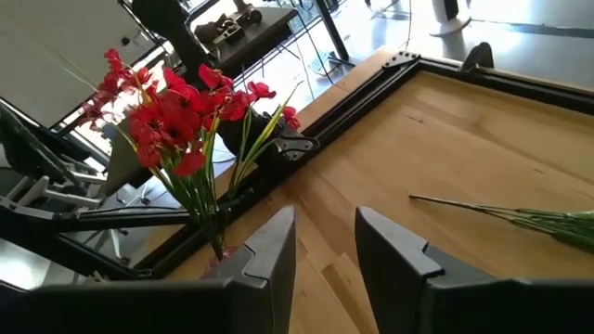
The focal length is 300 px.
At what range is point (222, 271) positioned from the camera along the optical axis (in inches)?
2.45

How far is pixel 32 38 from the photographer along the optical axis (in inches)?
89.79

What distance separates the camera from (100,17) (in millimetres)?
2410

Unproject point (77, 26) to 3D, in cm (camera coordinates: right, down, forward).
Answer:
(-178.6, -111.3, 236.4)

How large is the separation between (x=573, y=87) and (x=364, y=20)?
307.3 cm

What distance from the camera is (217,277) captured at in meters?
0.059

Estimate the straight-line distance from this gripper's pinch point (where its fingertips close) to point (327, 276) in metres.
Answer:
0.345

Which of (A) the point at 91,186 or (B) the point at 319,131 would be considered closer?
(B) the point at 319,131

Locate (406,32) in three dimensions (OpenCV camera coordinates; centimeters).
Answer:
(87.8, -114.8, 255.1)

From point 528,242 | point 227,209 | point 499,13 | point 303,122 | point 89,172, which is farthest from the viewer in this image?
point 89,172

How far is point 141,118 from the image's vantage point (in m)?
0.275

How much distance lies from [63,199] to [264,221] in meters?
2.125

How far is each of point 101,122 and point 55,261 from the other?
1.168 ft

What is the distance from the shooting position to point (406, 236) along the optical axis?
80 mm

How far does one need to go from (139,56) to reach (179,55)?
2.597m

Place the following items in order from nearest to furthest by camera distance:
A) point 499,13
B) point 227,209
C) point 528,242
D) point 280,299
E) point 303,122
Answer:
point 280,299 → point 528,242 → point 227,209 → point 303,122 → point 499,13

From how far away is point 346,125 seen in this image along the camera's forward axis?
62.2cm

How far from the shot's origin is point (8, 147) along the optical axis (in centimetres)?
195.2

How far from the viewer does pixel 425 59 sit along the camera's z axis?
62.0cm

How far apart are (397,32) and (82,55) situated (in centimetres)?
265.7

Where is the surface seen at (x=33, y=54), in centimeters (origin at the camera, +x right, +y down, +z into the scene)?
(-208.5, -87.3, 231.5)

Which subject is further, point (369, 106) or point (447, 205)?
point (369, 106)

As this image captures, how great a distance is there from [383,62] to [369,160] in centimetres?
29.4

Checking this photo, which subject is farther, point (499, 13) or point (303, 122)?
point (499, 13)

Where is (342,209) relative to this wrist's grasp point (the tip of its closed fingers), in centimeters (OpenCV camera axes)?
(5.3, 5.0, 38.4)

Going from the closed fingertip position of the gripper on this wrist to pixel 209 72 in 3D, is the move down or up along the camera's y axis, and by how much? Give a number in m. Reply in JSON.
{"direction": "up", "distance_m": 0.123}

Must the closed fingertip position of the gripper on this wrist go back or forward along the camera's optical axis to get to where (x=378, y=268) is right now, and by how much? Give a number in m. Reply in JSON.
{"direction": "back", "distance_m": 0.027}
